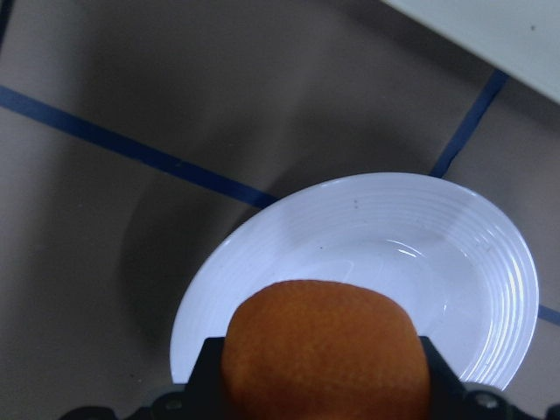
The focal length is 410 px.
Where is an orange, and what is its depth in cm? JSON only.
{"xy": [325, 350], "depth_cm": 13.3}
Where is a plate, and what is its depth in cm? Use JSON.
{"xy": [418, 240], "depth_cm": 23.8}
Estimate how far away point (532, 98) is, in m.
0.23
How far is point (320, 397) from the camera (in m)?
0.13
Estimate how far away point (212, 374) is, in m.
0.13
